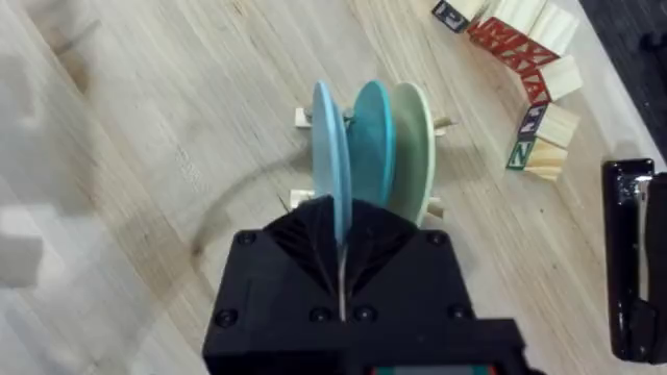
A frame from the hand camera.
Input: If I'm looking through this camera, how far away is the spot at pixel (x=20, y=53), in inches? Format: JSON
Output: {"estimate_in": 12.2}
Input: Report the depth value at the spot at pixel (x=99, y=71). (Unit: inches) Format: JSON
Output: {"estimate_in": 12.3}
Input: How far away does the spot at pixel (x=624, y=203) sit from the point where this was shot, in inches? Format: JSON
Output: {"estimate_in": 13.3}
Input: What's the depth of the spot at pixel (x=163, y=215) in this frame, in inches? Format: JSON
Output: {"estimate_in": 12.8}
Input: The spot at pixel (x=290, y=81) — depth, in inches? Format: JSON
Output: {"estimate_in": 12.8}
Input: Camera distance of the spot at pixel (x=15, y=164), in inches? Format: JSON
Output: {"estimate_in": 12.4}
Input: Checking: how far is the spot at pixel (x=286, y=178) from my camera right now, in inches? Format: JSON
Output: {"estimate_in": 13.0}
